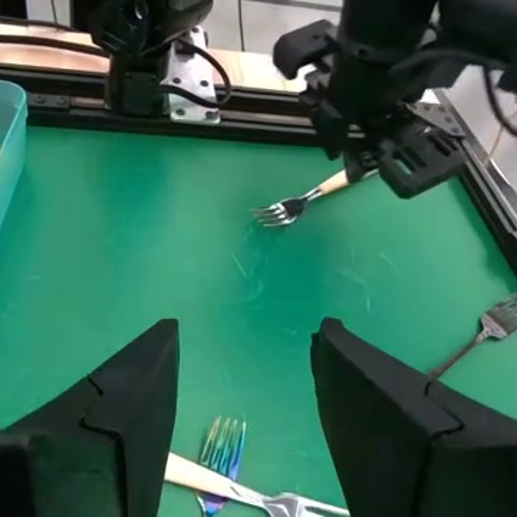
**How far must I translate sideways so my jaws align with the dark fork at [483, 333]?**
That's 232mm to the right.

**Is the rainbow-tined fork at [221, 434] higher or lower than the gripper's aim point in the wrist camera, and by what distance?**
Should be 161mm down.

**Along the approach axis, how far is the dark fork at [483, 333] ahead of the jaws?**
About 256mm.

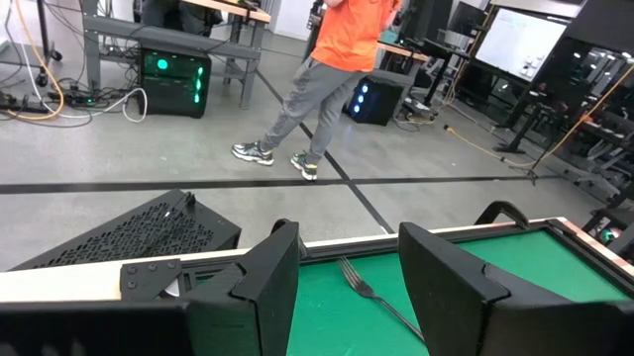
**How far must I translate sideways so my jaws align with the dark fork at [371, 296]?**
That's 61mm to the right.

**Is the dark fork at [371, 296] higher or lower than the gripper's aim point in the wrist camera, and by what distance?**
Should be 250mm down.

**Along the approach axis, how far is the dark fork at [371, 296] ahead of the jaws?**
About 271mm.

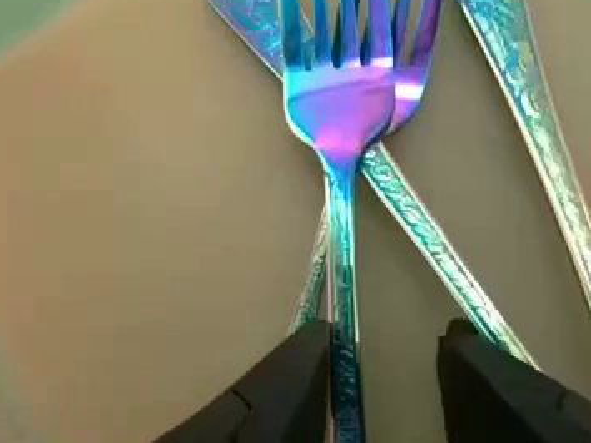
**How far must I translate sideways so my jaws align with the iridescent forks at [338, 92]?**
That's 10mm to the left.

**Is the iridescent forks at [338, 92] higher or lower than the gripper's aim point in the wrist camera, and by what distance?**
Should be 48mm up.

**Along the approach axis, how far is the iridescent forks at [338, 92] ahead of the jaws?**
About 18mm.

